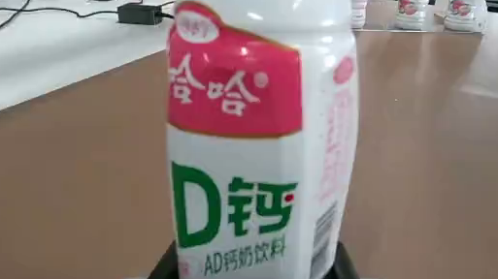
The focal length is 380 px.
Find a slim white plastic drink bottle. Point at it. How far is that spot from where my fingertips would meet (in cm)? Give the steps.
Where the fingertips would meet: at (260, 256), depth ~ 15.6 cm
Slim white plastic drink bottle: at (262, 129), depth ~ 8.3 cm
Forward = object depth - fingertip depth = 8.3 - 15.6 = -7.3 cm
Right of the fingertips ~ 0.4 cm
Down from the fingertips ~ -5.2 cm
Distance = sqrt(forward**2 + right**2 + down**2) = sqrt((-7.3)**2 + 0.4**2 + (-5.2)**2) = 9.0 cm
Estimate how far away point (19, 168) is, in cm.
30.5
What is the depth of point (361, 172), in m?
0.322
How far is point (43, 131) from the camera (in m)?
0.361
